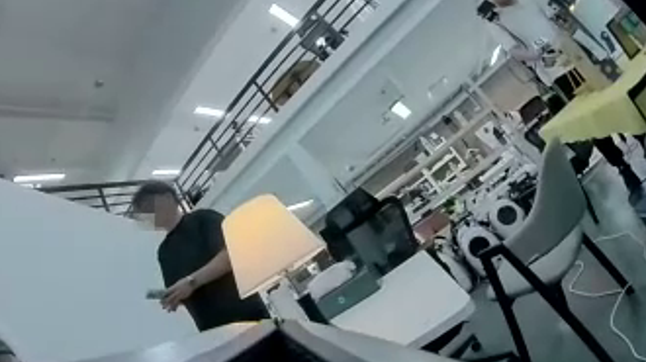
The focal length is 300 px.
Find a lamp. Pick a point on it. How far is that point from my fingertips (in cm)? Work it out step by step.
Where the fingertips would meet: at (267, 317), depth: about 10.7 cm
Lamp: at (269, 241), depth: about 57.6 cm
Forward = object depth - fingertip depth = 57.6 - 10.7 = 46.9 cm
Right of the fingertips: about -2.6 cm
Down from the fingertips: about 7.3 cm
Distance = sqrt(forward^2 + right^2 + down^2) = sqrt(46.9^2 + (-2.6)^2 + 7.3^2) = 47.5 cm
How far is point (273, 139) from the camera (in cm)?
404.8
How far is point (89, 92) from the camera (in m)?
4.534
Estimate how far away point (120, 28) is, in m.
3.899
